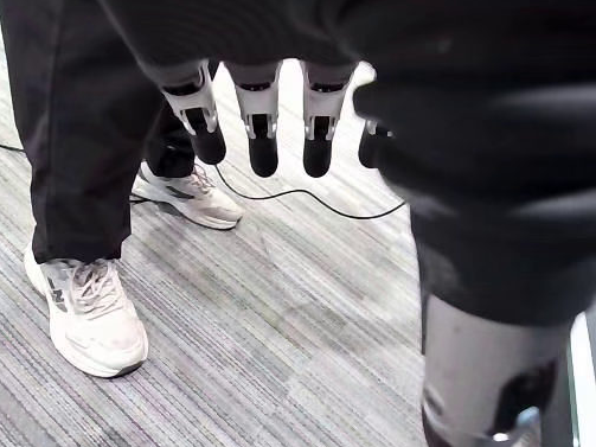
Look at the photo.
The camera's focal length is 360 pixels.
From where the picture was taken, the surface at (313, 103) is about 6.2 in away.
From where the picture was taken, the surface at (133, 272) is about 25.1 in away.
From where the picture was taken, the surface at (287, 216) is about 36.9 in away.
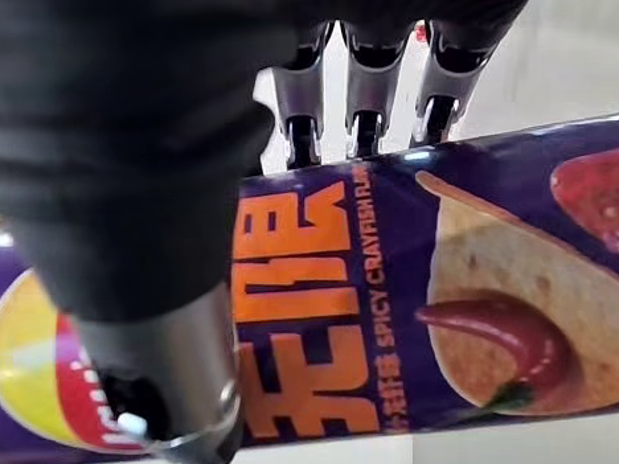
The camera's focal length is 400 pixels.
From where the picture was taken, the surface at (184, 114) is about 1.8 in away.
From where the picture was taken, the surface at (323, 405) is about 3.6 in away.
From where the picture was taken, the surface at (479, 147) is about 3.9 in away.
